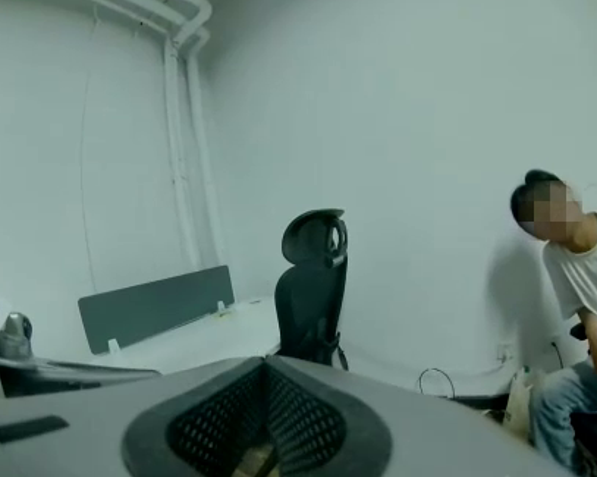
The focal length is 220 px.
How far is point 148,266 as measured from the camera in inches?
37.59

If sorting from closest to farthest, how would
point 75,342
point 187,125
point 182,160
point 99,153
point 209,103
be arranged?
1. point 75,342
2. point 99,153
3. point 182,160
4. point 187,125
5. point 209,103

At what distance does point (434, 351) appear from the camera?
970mm

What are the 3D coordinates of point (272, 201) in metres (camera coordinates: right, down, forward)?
(-0.153, -0.218, 1.293)

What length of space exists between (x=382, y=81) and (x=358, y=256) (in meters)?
0.894

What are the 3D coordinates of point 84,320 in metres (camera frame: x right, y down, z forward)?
(-0.790, 0.305, 0.570)

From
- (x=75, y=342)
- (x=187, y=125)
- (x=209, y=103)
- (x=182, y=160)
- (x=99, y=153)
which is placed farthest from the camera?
(x=209, y=103)

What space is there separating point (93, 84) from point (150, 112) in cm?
38.3

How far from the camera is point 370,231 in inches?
42.76

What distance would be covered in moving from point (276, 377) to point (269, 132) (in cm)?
138.3

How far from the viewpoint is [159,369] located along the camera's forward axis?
0.529 metres

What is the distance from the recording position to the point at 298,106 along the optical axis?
3.875 ft

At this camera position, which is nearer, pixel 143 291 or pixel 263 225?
pixel 143 291

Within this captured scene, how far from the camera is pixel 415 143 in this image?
3.145 ft

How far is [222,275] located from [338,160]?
0.884m

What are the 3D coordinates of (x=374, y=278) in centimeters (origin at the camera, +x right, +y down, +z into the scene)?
(38.4, 19.5, 108.9)

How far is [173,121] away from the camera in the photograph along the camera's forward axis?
1.168 metres

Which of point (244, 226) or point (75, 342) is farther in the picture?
point (244, 226)

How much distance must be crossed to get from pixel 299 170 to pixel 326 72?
585 mm

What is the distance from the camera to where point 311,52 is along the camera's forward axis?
1115 mm

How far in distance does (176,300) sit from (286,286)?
26.71 inches

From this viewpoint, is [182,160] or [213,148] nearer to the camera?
[182,160]

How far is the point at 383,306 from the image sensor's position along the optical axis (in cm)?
107.7
